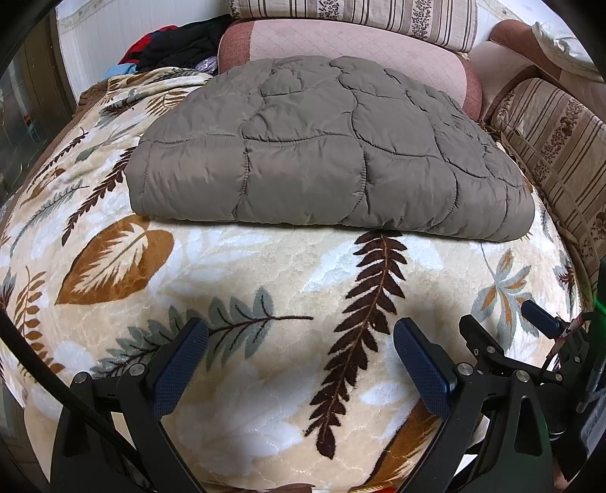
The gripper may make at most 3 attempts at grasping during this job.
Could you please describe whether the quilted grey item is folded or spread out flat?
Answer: The quilted grey item is folded into a bundle.
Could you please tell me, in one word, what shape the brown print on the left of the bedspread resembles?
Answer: Leaf
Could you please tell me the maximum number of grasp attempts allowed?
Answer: The gripper is allowed at most 3 grasp attempts.
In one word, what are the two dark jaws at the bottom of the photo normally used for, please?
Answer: Gripping
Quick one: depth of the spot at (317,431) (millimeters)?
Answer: 136
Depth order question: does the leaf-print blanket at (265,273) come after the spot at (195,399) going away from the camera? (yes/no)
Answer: yes
